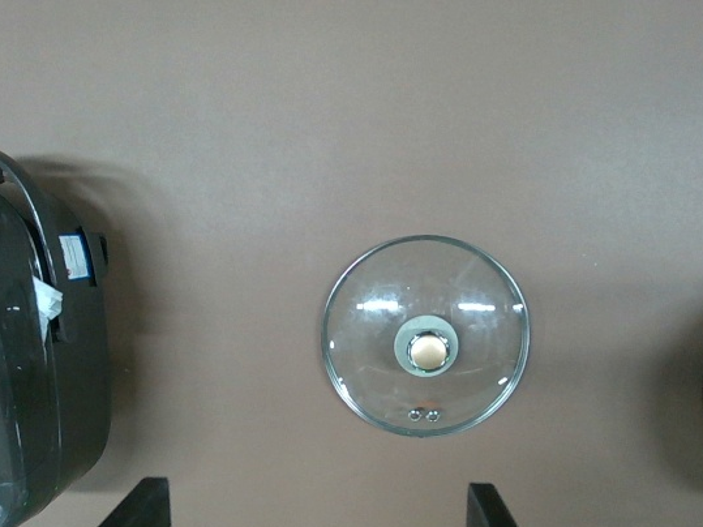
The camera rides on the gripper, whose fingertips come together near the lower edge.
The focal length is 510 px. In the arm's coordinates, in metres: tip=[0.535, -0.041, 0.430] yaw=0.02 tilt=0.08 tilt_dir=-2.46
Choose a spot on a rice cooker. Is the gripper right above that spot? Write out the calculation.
Rice cooker: at (3, 378)
Spot straight below the gripper: (366, 320)
Error right in the picture: about -0.306 m
Error up in the picture: about -0.021 m
Picture right, in the arm's axes = (cos(yaw), sin(yaw)) = (cos(0.02), sin(0.02)) = (1.000, 0.020)
Picture up, in the arm's axes = (-sin(yaw), cos(yaw)) = (-0.020, 1.000)
Move = error right * picture right + error up * picture up = -0.306 * (1.000, 0.020) + (-0.021) * (-0.020, 1.000) = (-0.306, -0.027) m
Target = tip + move = (0.535, -0.041) + (-0.306, -0.027) = (0.229, -0.068) m
Length of the move = sqrt((-0.306)^2 + (-0.027)^2) = 0.307 m
Lined up (within 0.02 m)? 0.307 >= 0.02, so no
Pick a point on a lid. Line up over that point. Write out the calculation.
Lid: at (425, 334)
Spot straight below the gripper: (366, 320)
Error right in the picture: about 0.065 m
Error up in the picture: about -0.010 m
Picture right, in the arm's axes = (cos(yaw), sin(yaw)) = (cos(0.02), sin(0.02)) = (1.000, 0.020)
Picture up, in the arm's axes = (-sin(yaw), cos(yaw)) = (-0.020, 1.000)
Move = error right * picture right + error up * picture up = 0.065 * (1.000, 0.020) + (-0.010) * (-0.020, 1.000) = (0.065, -0.009) m
Target = tip + move = (0.535, -0.041) + (0.065, -0.009) = (0.600, -0.050) m
Length of the move = sqrt(0.065^2 + (-0.009)^2) = 0.066 m
Lined up to begin with (within 0.02 m)? 0.066 >= 0.02, so no
